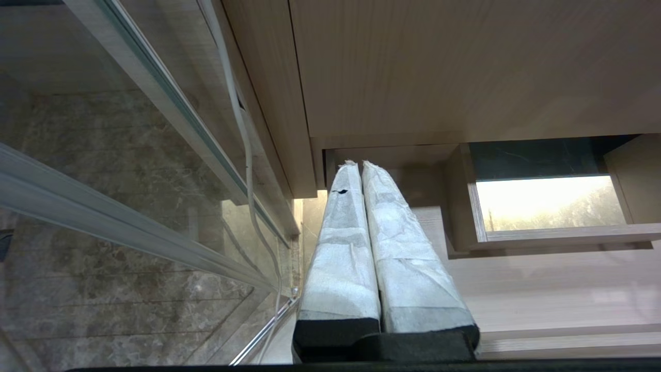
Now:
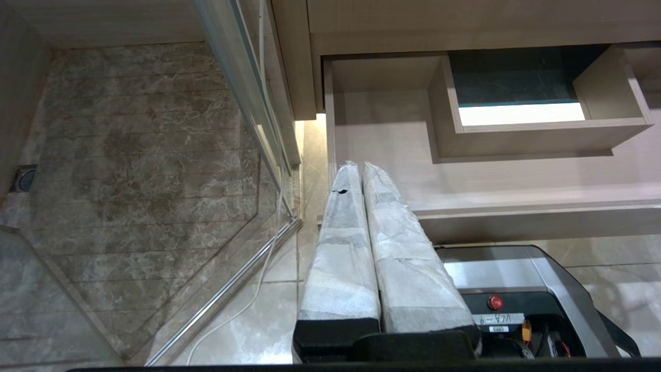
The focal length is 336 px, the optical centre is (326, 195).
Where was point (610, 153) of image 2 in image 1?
[650, 246]
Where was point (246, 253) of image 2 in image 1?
[241, 338]
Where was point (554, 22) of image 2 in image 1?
[596, 122]
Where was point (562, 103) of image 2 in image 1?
[590, 176]
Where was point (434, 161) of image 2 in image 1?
[449, 255]
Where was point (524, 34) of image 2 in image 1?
[559, 131]
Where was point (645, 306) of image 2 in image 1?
out of view
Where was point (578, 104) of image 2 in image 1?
[609, 177]
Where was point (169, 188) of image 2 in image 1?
[157, 259]
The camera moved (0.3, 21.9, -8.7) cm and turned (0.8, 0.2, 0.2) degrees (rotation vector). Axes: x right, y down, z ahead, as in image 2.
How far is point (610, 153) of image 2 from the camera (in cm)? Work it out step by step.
In image 1: (650, 246)
Lens distortion: small
Corrected for the turn = (650, 246) rotated by (-0.8, -0.2, -0.2) degrees = (649, 250)
Shift in y = 250 − 153 = 97 px
Pixels from centre = 250 − 195 = 55 px
Depth = (focal length × move down − pixels from centre × move ahead) ÷ shift = (336 × 21.9 − 55 × (-8.7)) ÷ 97 = (7358.4 − (-478.5)) ÷ 97 = 7836.9 ÷ 97 = 80.8 cm
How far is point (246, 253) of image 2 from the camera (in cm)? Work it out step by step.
In image 1: (241, 338)
Lens distortion: small
Corrected for the turn = (241, 338) rotated by (-0.8, -0.2, -0.2) degrees = (240, 344)
Shift in y = 344 − 253 = 91 px
Pixels from centre = 344 − 195 = 149 px
Depth = (focal length × move down − pixels from centre × move ahead) ÷ shift = (336 × 21.9 − 149 × (-8.7)) ÷ 91 = (7358.4 − (-1296.3)) ÷ 91 = 8654.7 ÷ 91 = 95.1 cm
